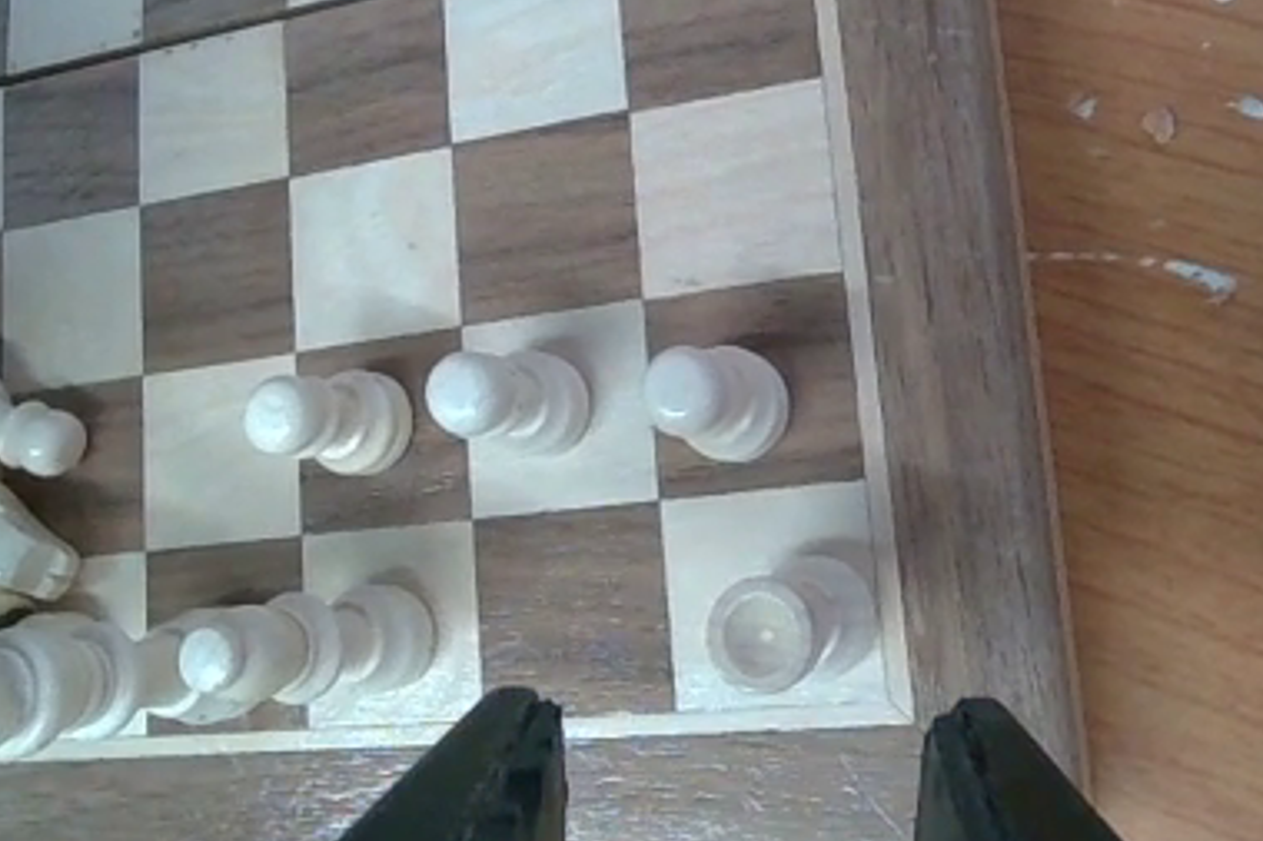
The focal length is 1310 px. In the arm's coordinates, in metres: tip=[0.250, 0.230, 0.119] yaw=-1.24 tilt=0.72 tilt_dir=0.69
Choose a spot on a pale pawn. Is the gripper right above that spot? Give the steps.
Pale pawn: at (719, 397)
Spot straight below the gripper: (947, 658)
Error right in the picture ≈ -0.023 m
Error up in the picture ≈ 0.034 m
Picture right, in the arm's axes = (cos(yaw), sin(yaw)) = (cos(-1.24), sin(-1.24)) = (0.325, -0.946)
Picture up, in the arm's axes = (-sin(yaw), cos(yaw)) = (0.946, 0.325)
Move = error right × picture right + error up × picture up = -0.023 × (0.325, -0.946) + 0.034 × (0.946, 0.325) = (0.025, 0.033) m
New position = tip + move = (0.250, 0.230) + (0.025, 0.033) = (0.275, 0.263) m
Distance to move = √(0.025² + 0.033²) = 0.041 m
Lined up (within 0.02 m)? 0.041 ≥ 0.02, so no
